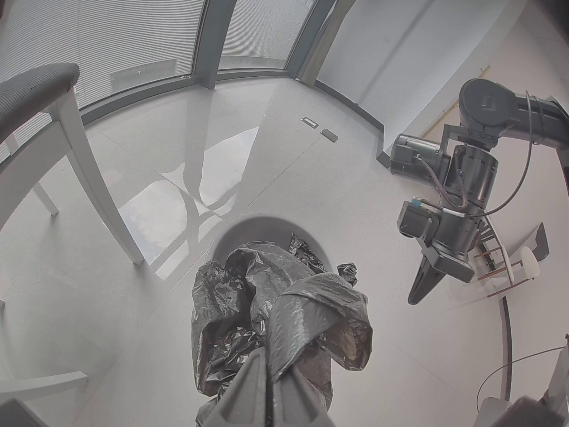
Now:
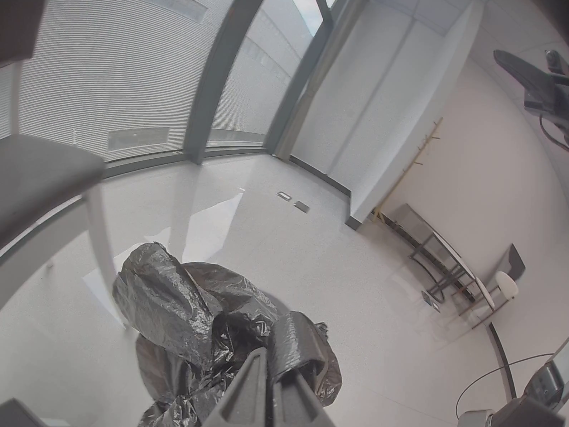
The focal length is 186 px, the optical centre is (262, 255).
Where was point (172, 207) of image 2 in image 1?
[183, 136]
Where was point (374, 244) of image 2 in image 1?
[405, 185]
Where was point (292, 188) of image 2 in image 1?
[318, 114]
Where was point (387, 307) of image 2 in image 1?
[413, 255]
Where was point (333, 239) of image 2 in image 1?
[363, 174]
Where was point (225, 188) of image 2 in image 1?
[242, 113]
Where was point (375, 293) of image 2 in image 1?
[402, 237]
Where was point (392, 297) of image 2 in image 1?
[418, 244]
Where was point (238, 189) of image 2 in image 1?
[257, 114]
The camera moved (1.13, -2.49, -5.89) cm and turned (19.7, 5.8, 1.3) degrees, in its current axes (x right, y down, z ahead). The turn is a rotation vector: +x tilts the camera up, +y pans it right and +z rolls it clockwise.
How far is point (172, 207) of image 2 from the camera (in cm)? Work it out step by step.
Same point in image 1: (183, 136)
Lens distortion: too large to triangulate
Depth ≈ 85.8 cm
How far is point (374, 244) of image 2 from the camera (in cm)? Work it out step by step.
Same point in image 1: (405, 185)
Lens distortion: too large to triangulate
Depth ≈ 160.5 cm
